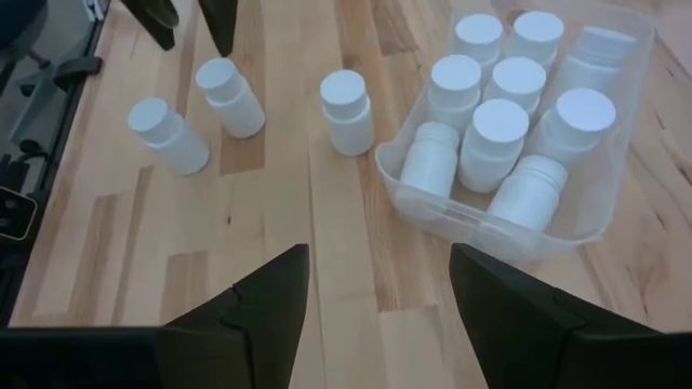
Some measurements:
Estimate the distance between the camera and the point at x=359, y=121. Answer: 28.5cm, roughly.
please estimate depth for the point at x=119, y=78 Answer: 42.5cm.
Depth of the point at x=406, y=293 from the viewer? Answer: Looks like 26.5cm.
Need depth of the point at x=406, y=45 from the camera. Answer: The point at x=406, y=45 sits about 38.0cm away.
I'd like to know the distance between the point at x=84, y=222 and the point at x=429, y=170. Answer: Somewhere around 32.8cm.
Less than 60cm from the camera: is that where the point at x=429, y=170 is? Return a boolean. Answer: True
